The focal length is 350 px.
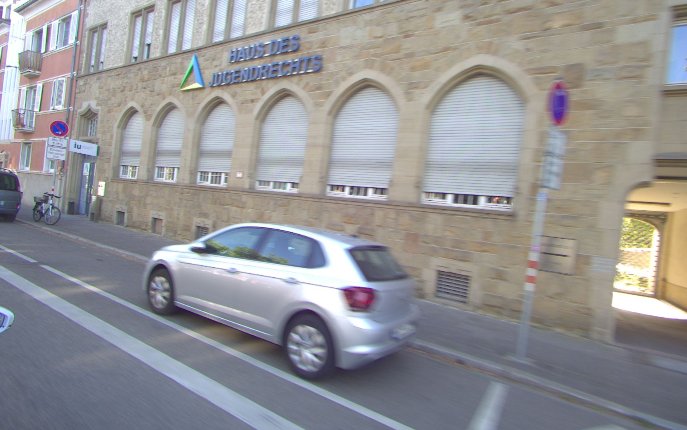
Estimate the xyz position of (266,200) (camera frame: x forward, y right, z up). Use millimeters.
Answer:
(10086, -2235, 677)

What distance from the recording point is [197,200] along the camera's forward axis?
11.7m

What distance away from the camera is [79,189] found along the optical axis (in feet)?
56.6

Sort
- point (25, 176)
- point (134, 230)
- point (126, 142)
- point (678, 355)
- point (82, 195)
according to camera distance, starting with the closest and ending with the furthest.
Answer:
point (678, 355) → point (134, 230) → point (126, 142) → point (82, 195) → point (25, 176)

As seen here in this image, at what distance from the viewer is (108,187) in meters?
15.0

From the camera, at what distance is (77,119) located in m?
16.9

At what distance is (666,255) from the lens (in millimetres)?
13008

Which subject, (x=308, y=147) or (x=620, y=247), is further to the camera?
(x=308, y=147)

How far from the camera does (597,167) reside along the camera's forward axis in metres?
6.09

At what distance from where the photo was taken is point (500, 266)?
6.80 metres

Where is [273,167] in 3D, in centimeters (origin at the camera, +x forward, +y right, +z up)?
(1043, -212, 163)

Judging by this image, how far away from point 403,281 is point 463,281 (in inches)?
150

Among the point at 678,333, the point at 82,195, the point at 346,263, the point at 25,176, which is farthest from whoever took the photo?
the point at 25,176

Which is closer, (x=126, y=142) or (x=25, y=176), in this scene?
(x=126, y=142)

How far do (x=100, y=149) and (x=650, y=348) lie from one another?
19281 millimetres

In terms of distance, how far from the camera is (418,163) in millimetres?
7796

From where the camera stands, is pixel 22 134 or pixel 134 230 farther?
pixel 22 134

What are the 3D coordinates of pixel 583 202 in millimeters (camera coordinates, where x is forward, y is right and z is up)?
(6154, 4148, 360)

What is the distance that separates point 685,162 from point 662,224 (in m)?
10.4

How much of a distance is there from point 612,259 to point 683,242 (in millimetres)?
8804

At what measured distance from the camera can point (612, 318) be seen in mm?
5891

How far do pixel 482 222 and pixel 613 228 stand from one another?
2.08 metres

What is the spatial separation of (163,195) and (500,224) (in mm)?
11373
